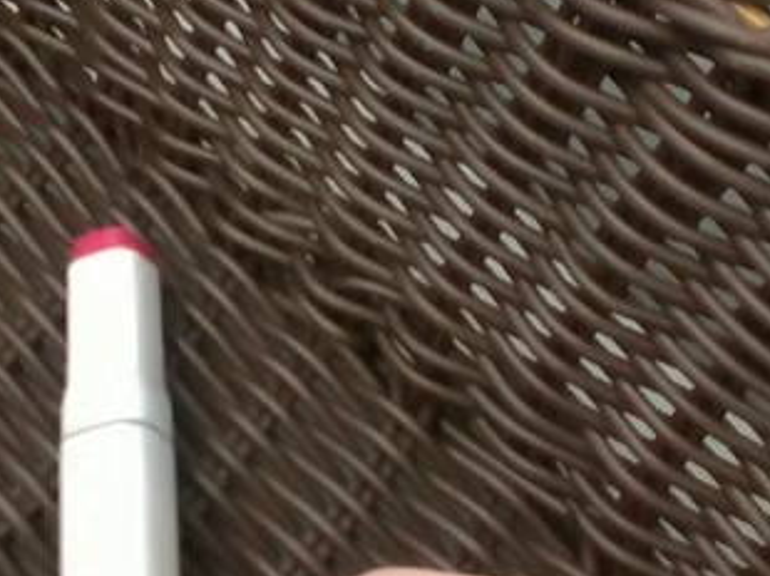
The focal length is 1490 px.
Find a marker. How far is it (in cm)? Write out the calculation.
Pixel: (122, 530)
Edge pixels: (59, 515), (178, 513)
Size in the image = √((178 - 59)² + (515 - 513)²) = 119 px
Physical size ≈ 1.8 cm
Depth = focal length · physical size / size in the image = 1490 · 1.8 / 119 = 22.5 cm
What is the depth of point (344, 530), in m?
0.25
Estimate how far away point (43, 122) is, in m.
0.28
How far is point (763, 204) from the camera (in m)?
0.20
